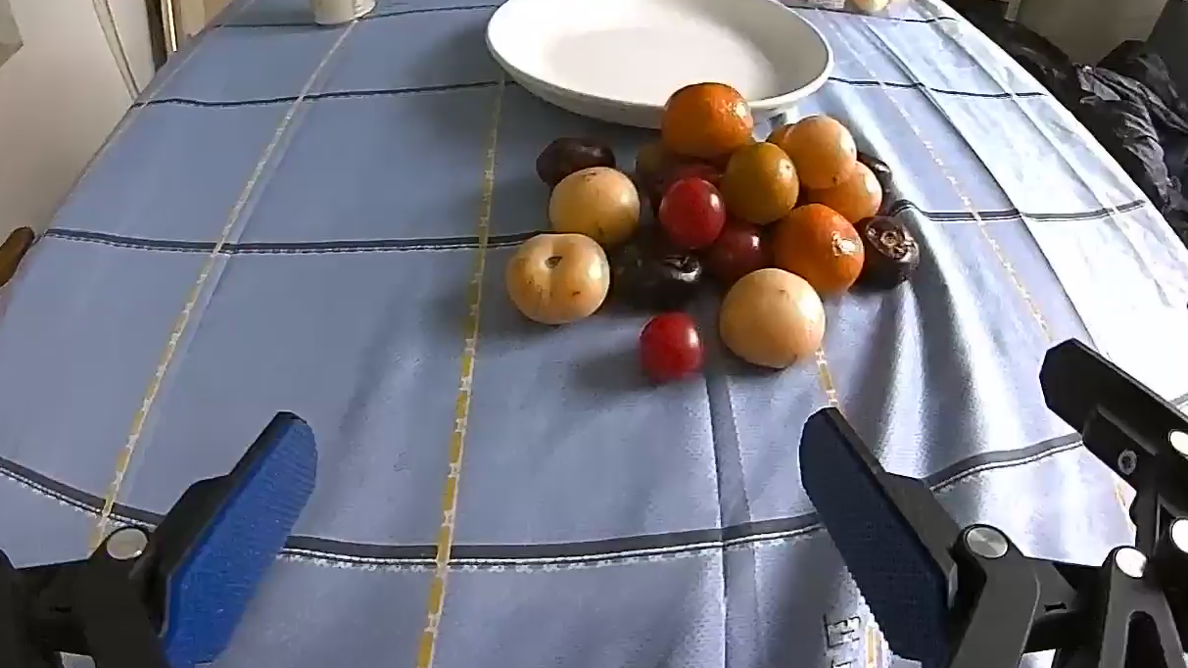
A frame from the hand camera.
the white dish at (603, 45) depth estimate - 458 millimetres.
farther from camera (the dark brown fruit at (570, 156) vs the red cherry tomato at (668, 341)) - The dark brown fruit.
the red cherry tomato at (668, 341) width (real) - 25 millimetres.
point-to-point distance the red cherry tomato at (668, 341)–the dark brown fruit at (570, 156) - 115 millimetres.
